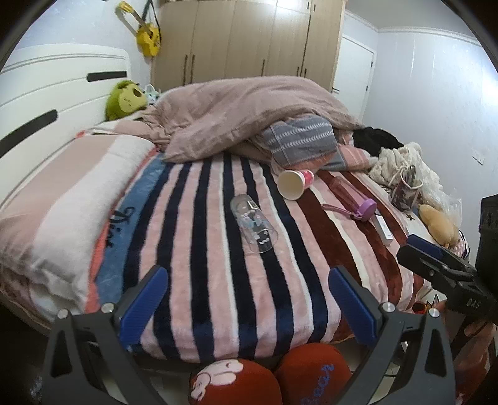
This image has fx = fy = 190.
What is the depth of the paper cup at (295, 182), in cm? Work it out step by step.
Real span ≈ 8.1 cm
Edge pixels: (295, 170), (296, 200)
Apparent span = sqrt((296 - 295)^2 + (200 - 170)^2) = 30 px
Distance from the camera = focal length * real span / apparent span = 190 * 8.1 / 30 = 51.3 cm
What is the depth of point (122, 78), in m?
0.872
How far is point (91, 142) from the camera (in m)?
0.507
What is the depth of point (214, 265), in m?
0.334
